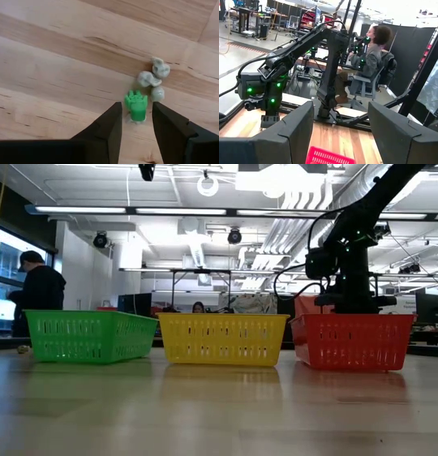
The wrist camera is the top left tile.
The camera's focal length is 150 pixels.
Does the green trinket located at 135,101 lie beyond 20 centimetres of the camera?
nope
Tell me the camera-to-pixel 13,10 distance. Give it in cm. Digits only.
11.9
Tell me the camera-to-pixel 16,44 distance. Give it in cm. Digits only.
12.7
